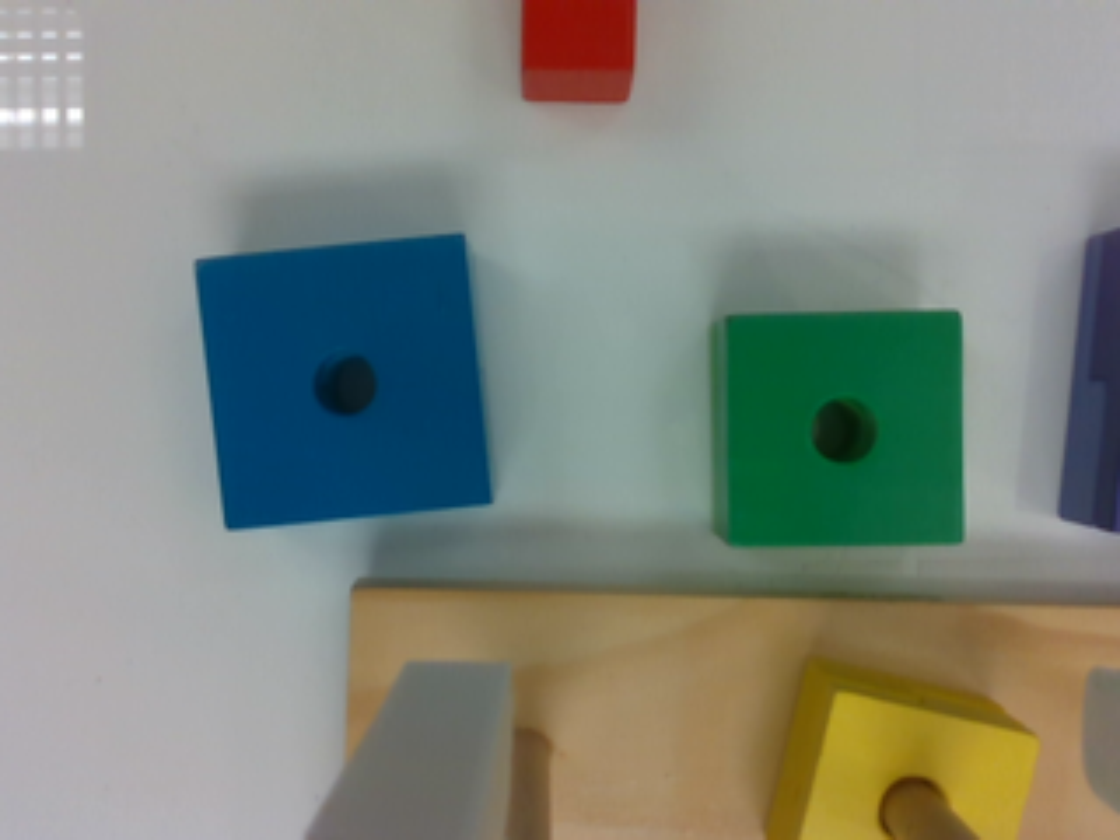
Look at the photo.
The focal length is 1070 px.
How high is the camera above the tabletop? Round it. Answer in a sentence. The lens's height over the tabletop is 30 cm.
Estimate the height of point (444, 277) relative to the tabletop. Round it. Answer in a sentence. Relative to the tabletop, the height of point (444, 277) is 3 cm.
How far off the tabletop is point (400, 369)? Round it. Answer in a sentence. Point (400, 369) is 3 cm above the tabletop.
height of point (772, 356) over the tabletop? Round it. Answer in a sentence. Relative to the tabletop, the height of point (772, 356) is 3 cm.
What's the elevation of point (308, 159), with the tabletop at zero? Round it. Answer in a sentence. Point (308, 159) is 0 cm above the tabletop.
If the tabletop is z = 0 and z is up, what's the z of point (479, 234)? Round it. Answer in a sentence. Measured up from the tabletop, point (479, 234) is at 0 cm.
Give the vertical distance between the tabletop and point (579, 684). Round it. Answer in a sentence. Point (579, 684) is 2 cm above the tabletop.
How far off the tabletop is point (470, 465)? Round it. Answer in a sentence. Measured up from the tabletop, point (470, 465) is at 3 cm.
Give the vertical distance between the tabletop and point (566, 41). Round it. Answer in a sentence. Relative to the tabletop, the height of point (566, 41) is 3 cm.
